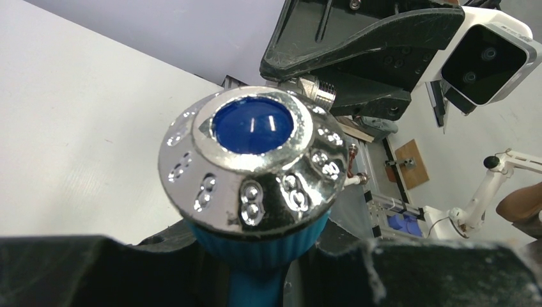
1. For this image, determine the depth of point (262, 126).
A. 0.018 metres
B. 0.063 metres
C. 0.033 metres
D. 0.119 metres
B. 0.063 metres
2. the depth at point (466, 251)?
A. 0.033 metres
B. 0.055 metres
A. 0.033 metres
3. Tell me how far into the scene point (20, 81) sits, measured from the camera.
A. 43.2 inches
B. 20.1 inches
B. 20.1 inches
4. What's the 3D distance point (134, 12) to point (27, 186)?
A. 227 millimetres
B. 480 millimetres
B. 480 millimetres
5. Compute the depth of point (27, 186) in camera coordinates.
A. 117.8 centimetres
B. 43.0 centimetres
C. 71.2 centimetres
B. 43.0 centimetres
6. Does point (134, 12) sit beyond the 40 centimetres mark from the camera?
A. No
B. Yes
B. Yes
